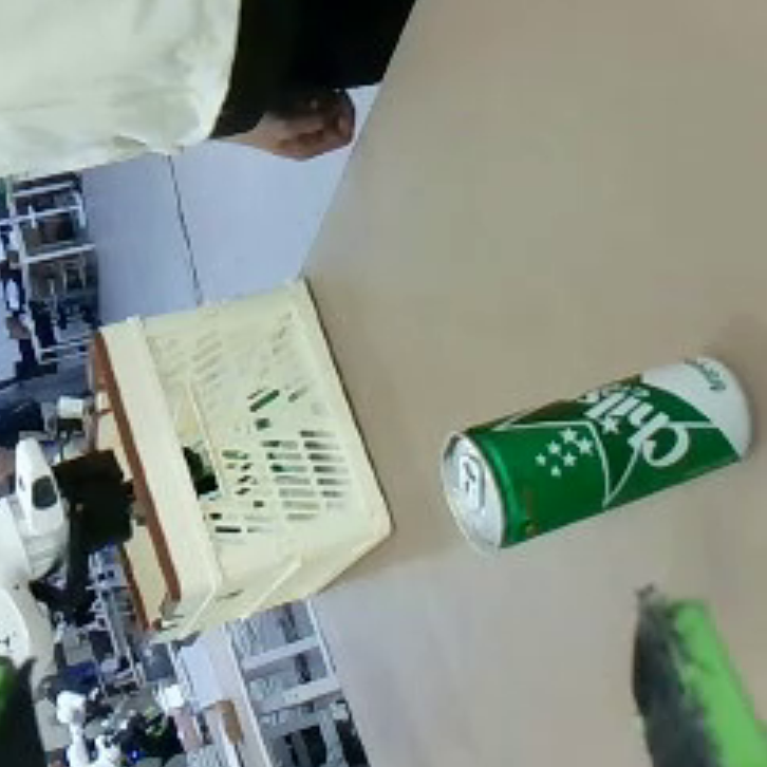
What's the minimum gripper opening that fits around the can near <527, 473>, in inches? 1.9 inches.
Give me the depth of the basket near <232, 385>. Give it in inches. 39.5 inches.
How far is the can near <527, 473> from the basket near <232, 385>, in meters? 0.579 meters.
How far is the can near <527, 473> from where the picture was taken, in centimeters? 45.0 centimeters.
